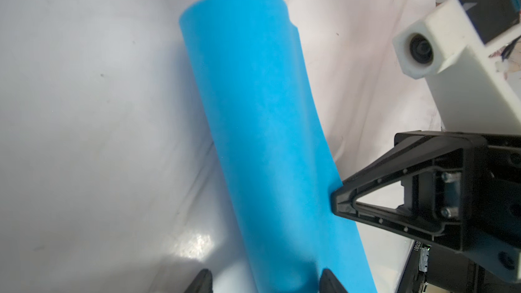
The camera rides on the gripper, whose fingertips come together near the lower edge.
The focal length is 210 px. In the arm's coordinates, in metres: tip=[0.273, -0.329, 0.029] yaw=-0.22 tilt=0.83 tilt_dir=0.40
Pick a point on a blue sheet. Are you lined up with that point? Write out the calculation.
Blue sheet: at (239, 30)
Where the gripper would land, going straight down: (264, 284)
Offset right in the picture ≈ -0.020 m
Offset up in the picture ≈ 0.093 m
Picture right, in the arm's axes = (cos(yaw), sin(yaw)) = (cos(-0.22), sin(-0.22)) = (0.976, -0.218)
Picture up, in the arm's axes = (-sin(yaw), cos(yaw)) = (0.218, 0.976)
Move = offset right × picture right + offset up × picture up = -0.020 × (0.976, -0.218) + 0.093 × (0.218, 0.976) = (0.001, 0.095) m
New position = tip + move = (0.273, -0.329) + (0.001, 0.095) = (0.274, -0.234) m
Length of the move = √(0.001² + 0.095²) = 0.095 m
Lined up (within 0.02 m)? 0.095 ≥ 0.02, so no
